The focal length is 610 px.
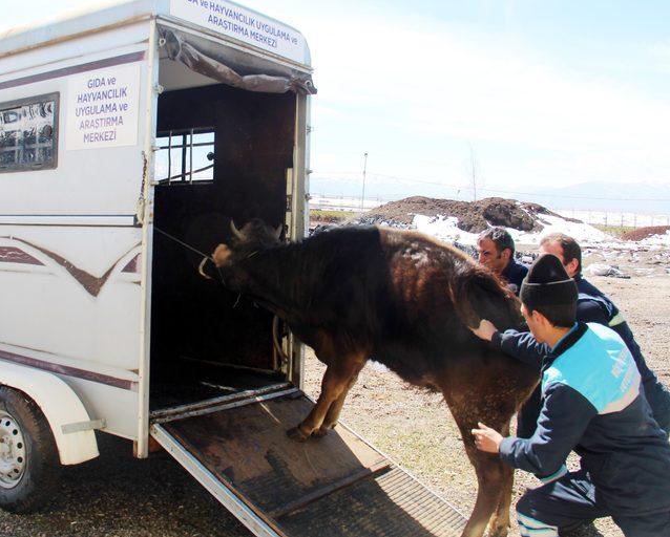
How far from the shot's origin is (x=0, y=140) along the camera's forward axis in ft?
15.5

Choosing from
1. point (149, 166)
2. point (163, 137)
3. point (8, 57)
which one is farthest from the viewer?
point (163, 137)

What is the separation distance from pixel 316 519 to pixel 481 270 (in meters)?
1.82

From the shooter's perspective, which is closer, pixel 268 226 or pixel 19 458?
pixel 19 458

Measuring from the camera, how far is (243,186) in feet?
18.1

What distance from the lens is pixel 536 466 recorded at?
105 inches

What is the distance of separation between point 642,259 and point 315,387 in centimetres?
2057

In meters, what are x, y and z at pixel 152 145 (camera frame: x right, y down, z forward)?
(-1.11, -0.75, 3.73)

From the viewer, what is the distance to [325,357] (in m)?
4.53

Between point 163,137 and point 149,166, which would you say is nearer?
point 149,166

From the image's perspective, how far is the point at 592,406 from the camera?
8.69ft

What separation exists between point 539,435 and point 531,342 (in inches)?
29.6

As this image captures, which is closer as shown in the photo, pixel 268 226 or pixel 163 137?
pixel 268 226

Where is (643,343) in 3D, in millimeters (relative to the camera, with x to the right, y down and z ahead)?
(5021, 1223, 9953)

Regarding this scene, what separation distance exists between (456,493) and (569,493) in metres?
1.77

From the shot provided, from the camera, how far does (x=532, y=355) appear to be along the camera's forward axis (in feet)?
10.9

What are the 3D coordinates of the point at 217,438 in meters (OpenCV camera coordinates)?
(-0.78, 1.14, 4.07)

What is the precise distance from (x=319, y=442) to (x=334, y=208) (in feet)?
177

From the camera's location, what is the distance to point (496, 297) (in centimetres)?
376

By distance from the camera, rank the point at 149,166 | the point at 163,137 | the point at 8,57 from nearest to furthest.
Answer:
the point at 149,166 → the point at 8,57 → the point at 163,137

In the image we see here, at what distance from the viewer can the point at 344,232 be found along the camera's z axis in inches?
175

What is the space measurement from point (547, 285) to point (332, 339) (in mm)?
1932

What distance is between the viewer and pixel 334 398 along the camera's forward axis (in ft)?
14.5
